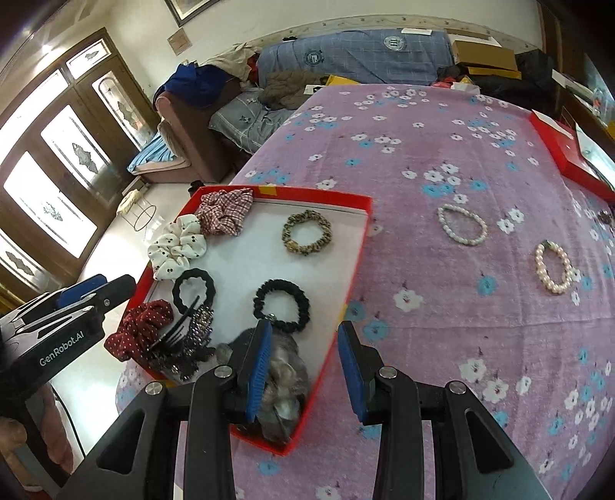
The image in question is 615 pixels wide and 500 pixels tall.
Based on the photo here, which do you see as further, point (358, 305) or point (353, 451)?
point (358, 305)

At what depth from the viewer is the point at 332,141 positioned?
37.0 cm

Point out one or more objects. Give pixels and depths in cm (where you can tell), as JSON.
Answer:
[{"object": "grey furry scrunchie", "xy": [284, 369], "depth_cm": 14.2}, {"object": "red-rimmed tray", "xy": [357, 246]}]

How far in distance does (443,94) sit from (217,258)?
612 millimetres

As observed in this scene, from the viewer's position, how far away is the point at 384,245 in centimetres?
24.3

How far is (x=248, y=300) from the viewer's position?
24.2 cm

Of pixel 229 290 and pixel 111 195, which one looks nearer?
pixel 229 290

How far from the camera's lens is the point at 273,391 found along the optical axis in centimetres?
13.8

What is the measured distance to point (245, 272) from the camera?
0.261 meters

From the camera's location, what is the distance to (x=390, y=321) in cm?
20.1

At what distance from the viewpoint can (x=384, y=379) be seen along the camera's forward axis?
73 millimetres

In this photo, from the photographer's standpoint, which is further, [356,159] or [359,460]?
[356,159]

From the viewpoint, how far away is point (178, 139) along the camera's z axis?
1418 millimetres

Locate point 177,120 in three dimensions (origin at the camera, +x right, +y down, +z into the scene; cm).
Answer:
(-87.3, -100.2, 123.6)

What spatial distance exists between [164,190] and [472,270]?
9.044 feet

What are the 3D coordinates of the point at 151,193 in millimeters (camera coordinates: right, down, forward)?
(-1809, -854, 2298)

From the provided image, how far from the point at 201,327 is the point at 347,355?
0.173 m

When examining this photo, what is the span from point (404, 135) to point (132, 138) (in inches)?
142.08
